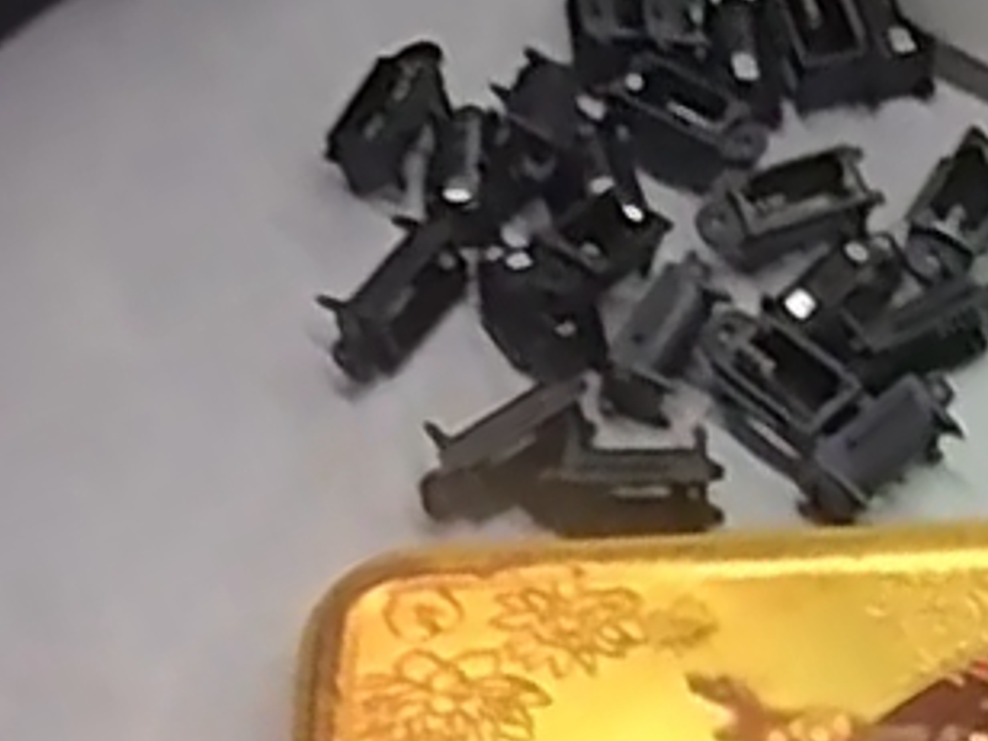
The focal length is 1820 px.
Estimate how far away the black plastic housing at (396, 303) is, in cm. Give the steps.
Endpoints: (331, 355), (465, 245)
True size ≈ 3.4 cm
Size in the image = √((465 - 331)² + (355 - 245)²) = 173 px
Distance from the camera = focal length · true size / size in the image = 1820 · 3.4 / 173 = 35.8 cm
